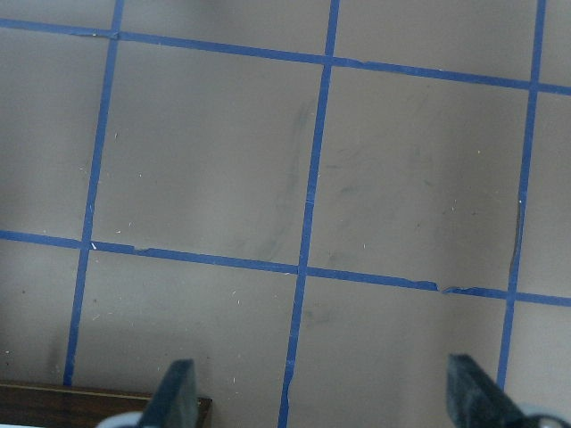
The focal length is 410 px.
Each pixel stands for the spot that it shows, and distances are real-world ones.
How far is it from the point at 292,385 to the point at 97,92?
1.286 feet

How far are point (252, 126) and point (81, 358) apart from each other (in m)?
0.321

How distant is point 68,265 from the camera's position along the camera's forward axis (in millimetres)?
459

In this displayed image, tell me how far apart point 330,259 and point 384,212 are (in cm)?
7.9

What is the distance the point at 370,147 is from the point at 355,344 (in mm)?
221

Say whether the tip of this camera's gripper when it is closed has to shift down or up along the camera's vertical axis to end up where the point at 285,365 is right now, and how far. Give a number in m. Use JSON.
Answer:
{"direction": "down", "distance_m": 0.109}

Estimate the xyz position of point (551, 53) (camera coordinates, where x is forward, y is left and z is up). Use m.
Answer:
(0.464, -0.299, 0.183)

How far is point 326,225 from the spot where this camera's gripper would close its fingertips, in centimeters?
30.7

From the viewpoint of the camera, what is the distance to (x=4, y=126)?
0.459 m

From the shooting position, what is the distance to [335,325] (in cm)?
46.2

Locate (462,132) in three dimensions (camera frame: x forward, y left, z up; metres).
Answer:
(0.464, -0.197, 0.093)

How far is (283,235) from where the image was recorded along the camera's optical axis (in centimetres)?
46.2

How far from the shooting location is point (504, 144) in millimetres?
464

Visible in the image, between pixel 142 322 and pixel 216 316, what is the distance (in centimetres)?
8.2

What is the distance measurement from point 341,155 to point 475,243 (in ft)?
0.592

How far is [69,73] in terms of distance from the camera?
0.460 metres

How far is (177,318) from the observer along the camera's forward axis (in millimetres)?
460

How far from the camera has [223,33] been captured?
46.1 cm

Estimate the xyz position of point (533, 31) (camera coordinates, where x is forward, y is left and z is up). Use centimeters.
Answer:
(46.4, -27.8, 20.8)

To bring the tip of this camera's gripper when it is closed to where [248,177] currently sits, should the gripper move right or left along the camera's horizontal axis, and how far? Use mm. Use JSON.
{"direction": "left", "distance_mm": 55}

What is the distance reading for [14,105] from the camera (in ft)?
1.507

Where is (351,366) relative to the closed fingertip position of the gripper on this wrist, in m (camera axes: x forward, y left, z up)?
(0.301, -0.061, -0.110)
